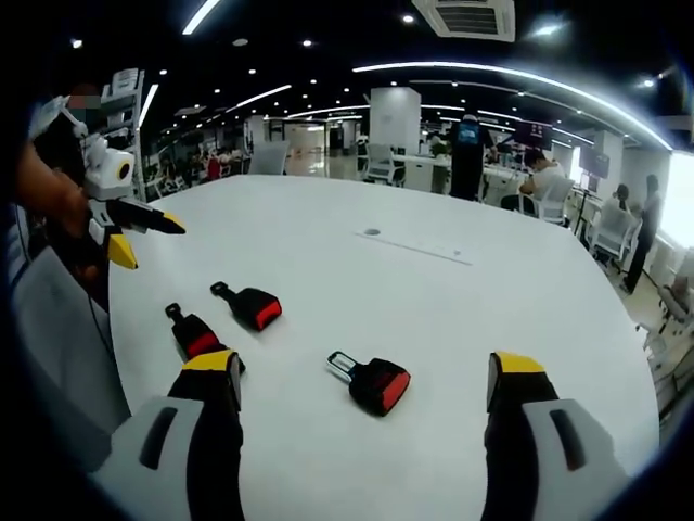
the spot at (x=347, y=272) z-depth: 42.0cm
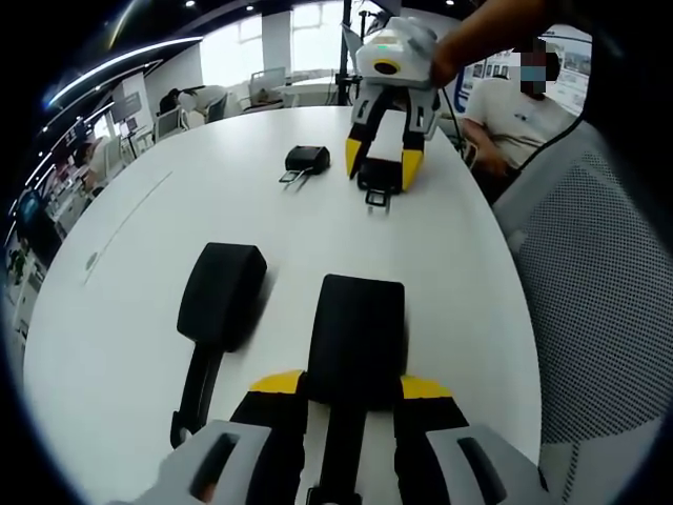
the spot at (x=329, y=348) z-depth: 10.5cm
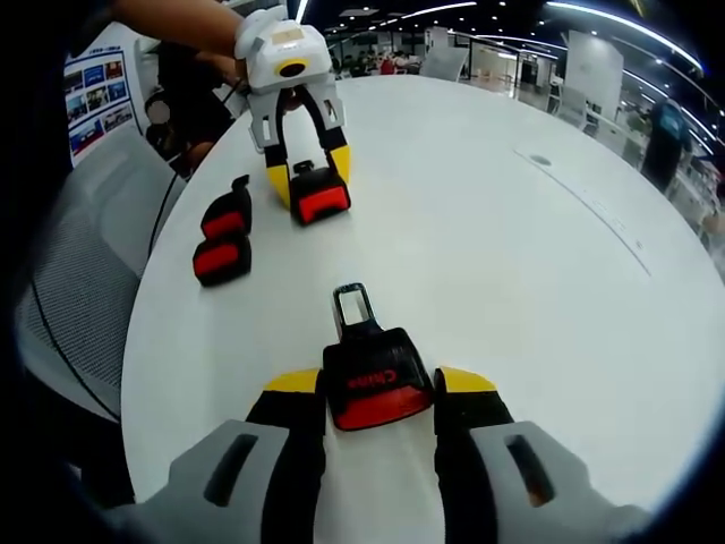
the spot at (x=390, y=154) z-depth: 31.2cm
